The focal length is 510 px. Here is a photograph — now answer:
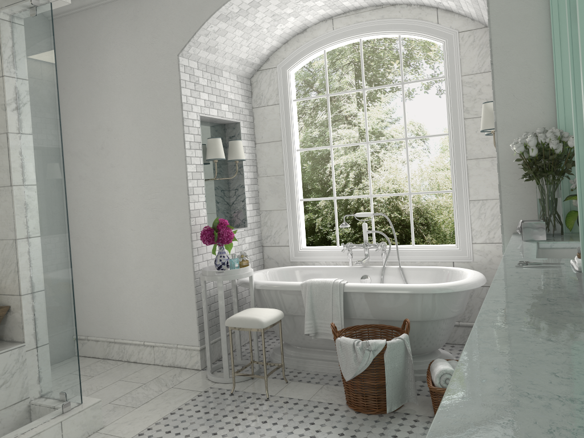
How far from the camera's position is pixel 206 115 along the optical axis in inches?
184

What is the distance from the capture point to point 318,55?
5181 millimetres

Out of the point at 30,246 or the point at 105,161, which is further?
the point at 105,161

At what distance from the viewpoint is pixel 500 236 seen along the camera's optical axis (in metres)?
4.42

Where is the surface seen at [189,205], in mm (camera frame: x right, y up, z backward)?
(-889, -68, -4387)

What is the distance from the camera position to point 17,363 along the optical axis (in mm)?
2975

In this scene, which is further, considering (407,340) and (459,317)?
(459,317)

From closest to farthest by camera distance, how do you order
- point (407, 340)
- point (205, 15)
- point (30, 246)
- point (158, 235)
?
point (30, 246), point (407, 340), point (205, 15), point (158, 235)

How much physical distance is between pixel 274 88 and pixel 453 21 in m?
1.86

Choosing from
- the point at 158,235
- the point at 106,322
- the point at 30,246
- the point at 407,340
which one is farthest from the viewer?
the point at 106,322

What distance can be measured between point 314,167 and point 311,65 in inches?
84.5

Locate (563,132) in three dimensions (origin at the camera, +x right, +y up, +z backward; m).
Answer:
(1.55, 0.37, -2.88)

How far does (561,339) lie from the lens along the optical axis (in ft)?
3.77

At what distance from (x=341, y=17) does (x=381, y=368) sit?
334cm

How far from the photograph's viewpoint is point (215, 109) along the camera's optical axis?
4833 mm

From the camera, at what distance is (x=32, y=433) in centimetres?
297

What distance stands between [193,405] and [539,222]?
2659mm

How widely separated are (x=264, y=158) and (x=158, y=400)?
8.62 feet

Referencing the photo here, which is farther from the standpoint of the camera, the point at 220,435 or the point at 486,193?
the point at 486,193

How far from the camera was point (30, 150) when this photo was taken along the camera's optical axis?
3.13 m

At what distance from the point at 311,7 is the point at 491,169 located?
219 cm

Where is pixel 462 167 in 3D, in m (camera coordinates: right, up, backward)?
(1.53, 0.27, -4.53)

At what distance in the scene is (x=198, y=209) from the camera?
450 cm
